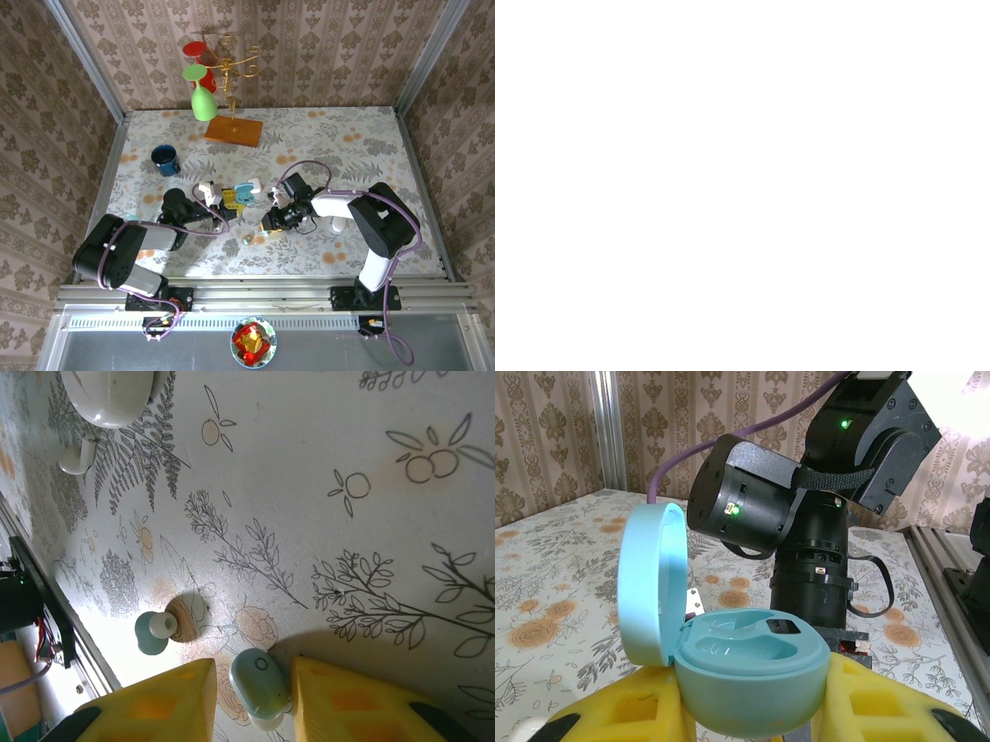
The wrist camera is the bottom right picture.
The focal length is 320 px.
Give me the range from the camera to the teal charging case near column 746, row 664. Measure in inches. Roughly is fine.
About 3 in from the camera.

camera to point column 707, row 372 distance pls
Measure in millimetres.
The camera is 683 mm from point column 707, row 372.

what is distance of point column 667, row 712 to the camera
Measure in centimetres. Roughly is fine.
Around 6 cm.

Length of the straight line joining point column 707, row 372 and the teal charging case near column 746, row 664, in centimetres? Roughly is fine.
It's about 75 cm.

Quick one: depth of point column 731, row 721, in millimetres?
Estimated at 66 mm.

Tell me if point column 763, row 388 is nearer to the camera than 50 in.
Yes

